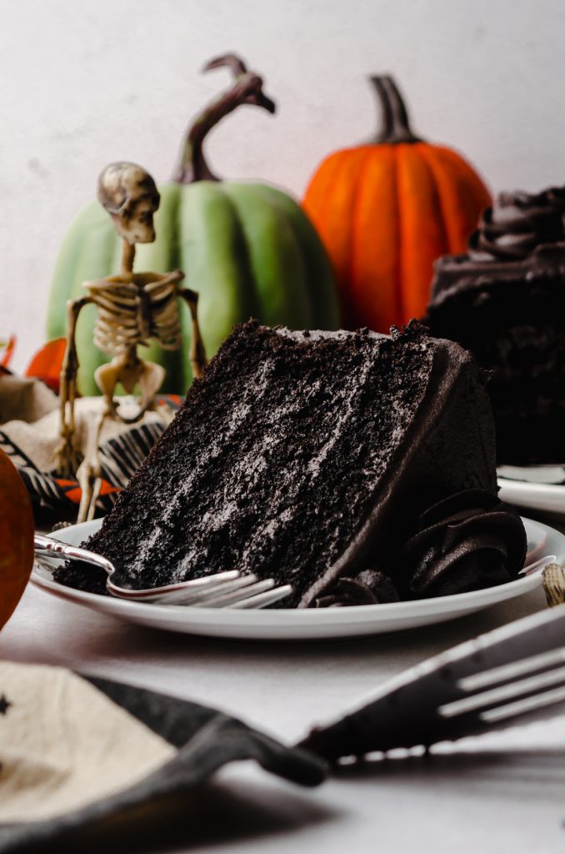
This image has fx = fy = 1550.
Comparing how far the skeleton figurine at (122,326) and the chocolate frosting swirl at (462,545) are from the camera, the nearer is the chocolate frosting swirl.
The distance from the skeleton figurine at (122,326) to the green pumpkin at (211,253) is 18 cm.
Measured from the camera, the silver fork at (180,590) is 42 cm away.
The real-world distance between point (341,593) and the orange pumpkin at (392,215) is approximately 45 cm.
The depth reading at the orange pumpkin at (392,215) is 84 cm.
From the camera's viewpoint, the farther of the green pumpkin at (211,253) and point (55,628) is the green pumpkin at (211,253).
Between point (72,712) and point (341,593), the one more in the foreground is point (72,712).
